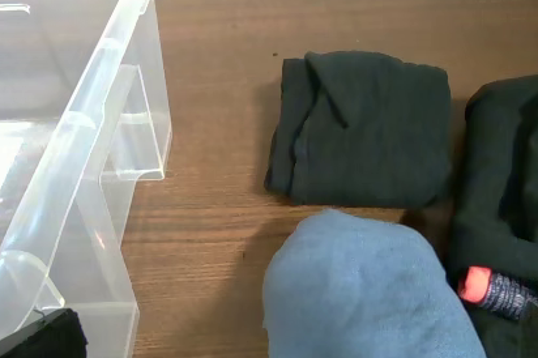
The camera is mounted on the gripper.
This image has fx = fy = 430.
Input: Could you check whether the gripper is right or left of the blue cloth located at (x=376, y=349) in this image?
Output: Left
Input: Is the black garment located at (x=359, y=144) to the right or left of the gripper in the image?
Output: Right
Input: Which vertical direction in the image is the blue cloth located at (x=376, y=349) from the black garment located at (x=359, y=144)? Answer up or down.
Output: Down
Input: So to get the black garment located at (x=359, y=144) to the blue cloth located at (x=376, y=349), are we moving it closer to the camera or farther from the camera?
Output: Closer
